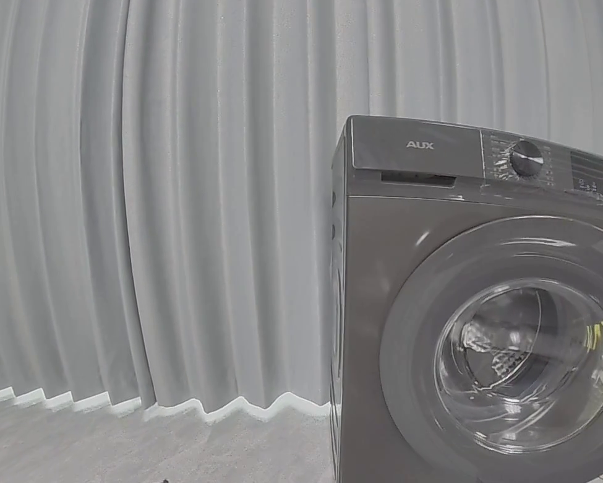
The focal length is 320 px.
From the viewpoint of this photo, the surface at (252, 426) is 960 mm away.
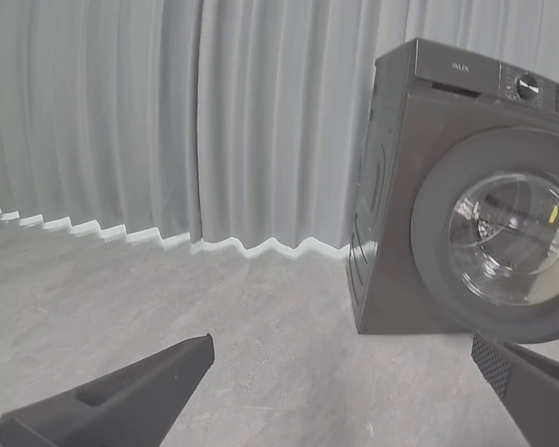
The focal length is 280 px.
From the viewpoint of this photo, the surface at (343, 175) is 1097 mm away.
